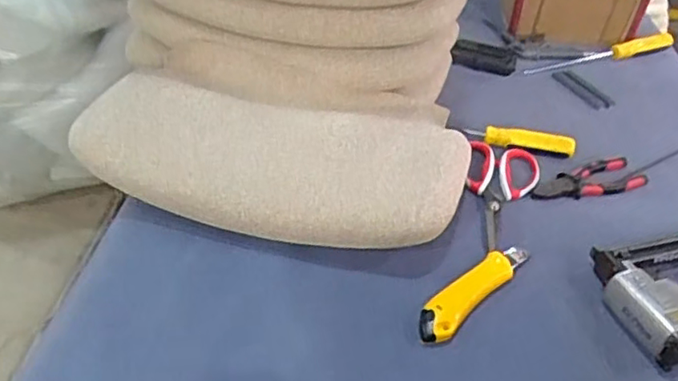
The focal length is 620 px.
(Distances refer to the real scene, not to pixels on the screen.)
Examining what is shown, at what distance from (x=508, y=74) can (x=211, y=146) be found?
1.645 ft

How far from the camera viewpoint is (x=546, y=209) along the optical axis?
72.1 cm

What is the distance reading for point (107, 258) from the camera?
66.5cm

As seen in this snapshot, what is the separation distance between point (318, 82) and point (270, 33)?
0.084 metres

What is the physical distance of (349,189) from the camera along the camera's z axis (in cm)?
64.2

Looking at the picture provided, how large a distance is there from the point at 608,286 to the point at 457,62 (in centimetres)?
43.7

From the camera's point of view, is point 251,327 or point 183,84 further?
point 183,84

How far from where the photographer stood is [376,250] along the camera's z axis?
0.636m

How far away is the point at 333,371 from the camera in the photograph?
54.8 cm

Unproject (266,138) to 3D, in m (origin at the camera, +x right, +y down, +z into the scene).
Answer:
(-0.079, -0.057, 0.681)

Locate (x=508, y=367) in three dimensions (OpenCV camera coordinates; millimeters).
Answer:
(155, 162, 567)

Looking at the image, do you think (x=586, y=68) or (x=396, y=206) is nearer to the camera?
(x=396, y=206)

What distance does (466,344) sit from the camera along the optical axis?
578 mm

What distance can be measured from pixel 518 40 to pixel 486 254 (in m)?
0.472

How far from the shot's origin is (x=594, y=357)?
583mm

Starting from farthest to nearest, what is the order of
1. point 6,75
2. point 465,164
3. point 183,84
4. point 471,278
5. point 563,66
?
1. point 6,75
2. point 563,66
3. point 183,84
4. point 465,164
5. point 471,278

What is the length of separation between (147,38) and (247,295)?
432 mm

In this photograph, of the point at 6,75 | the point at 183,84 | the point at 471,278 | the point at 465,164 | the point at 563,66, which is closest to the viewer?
the point at 471,278

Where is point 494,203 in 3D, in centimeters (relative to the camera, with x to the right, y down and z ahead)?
(18.0, 1.5, 71.7)

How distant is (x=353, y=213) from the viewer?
0.616 metres

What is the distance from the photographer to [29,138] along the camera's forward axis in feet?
4.851

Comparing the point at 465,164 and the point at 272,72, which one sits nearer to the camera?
the point at 465,164

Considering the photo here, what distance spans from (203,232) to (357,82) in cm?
25.9
